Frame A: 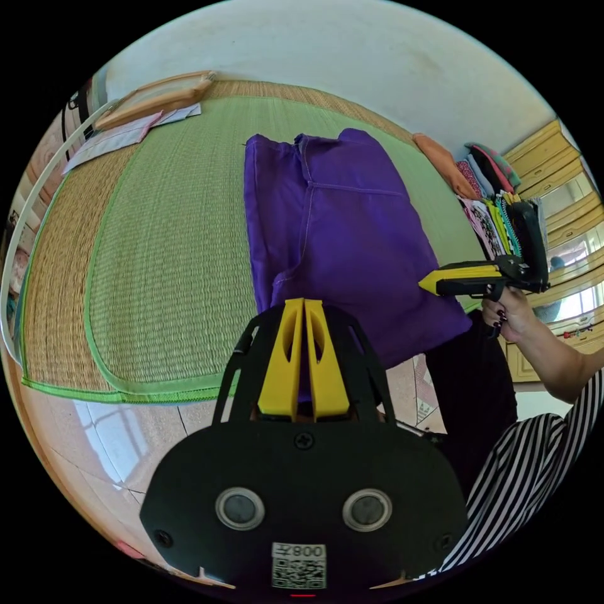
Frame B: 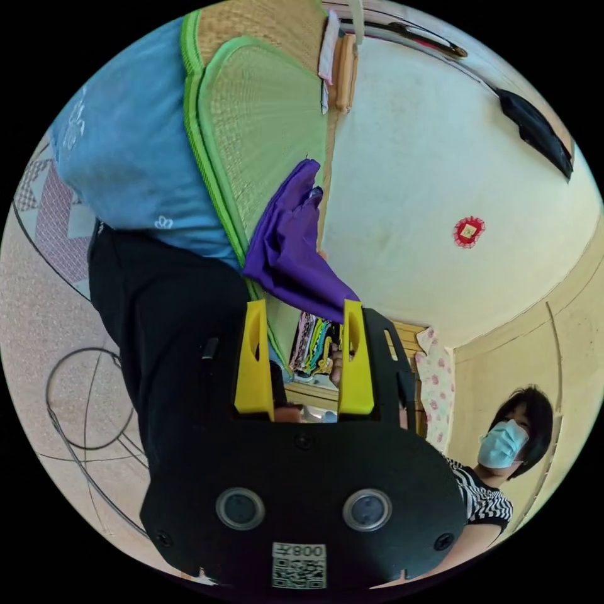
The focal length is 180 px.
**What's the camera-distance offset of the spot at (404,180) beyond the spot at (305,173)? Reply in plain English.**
The additional distance from the camera to the spot at (404,180), beyond the spot at (305,173), is 67.3 cm.

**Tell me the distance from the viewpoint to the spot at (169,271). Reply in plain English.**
The depth at the spot at (169,271) is 22.8 cm.

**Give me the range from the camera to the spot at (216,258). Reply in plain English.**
The depth of the spot at (216,258) is 30.0 cm.

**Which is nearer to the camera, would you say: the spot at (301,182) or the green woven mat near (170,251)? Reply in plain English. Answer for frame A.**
Looking at the spot at (301,182) and the green woven mat near (170,251), the camera sits closer to the green woven mat near (170,251).

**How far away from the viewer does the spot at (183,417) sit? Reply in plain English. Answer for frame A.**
In camera coordinates, the spot at (183,417) has a depth of 84.3 cm.

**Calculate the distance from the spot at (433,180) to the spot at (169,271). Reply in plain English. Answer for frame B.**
From the spot at (433,180) to the spot at (169,271) it is 188.6 cm.

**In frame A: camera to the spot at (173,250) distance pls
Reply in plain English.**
The estimated depth of the spot at (173,250) from the camera is 26.5 cm.

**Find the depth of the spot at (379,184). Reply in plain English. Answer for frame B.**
The depth of the spot at (379,184) is 127.1 cm.

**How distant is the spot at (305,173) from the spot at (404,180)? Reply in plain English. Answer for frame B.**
The real-world distance between the spot at (404,180) and the spot at (305,173) is approximately 129.7 cm.

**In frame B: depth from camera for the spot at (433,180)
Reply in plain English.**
The distance between the lens and the spot at (433,180) is 103.9 cm.

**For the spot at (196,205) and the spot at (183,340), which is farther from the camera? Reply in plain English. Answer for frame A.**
Comparing the spot at (196,205) with the spot at (183,340), the object at greater depth is the spot at (196,205).

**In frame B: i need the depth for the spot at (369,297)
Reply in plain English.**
In camera coordinates, the spot at (369,297) has a depth of 273.6 cm.

